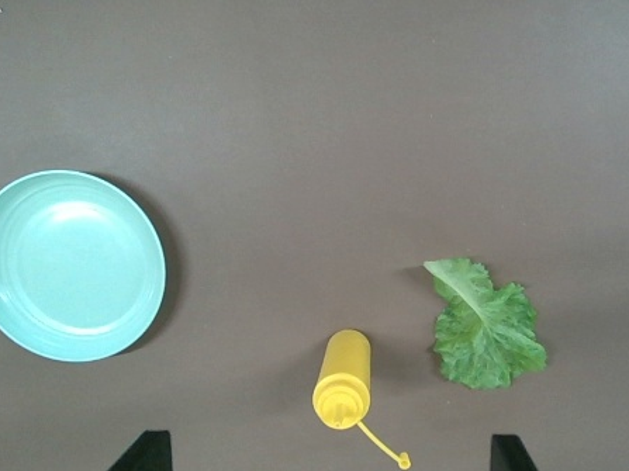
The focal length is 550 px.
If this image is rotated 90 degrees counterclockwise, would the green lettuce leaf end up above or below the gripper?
above
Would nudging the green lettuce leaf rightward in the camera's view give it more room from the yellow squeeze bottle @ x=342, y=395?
yes
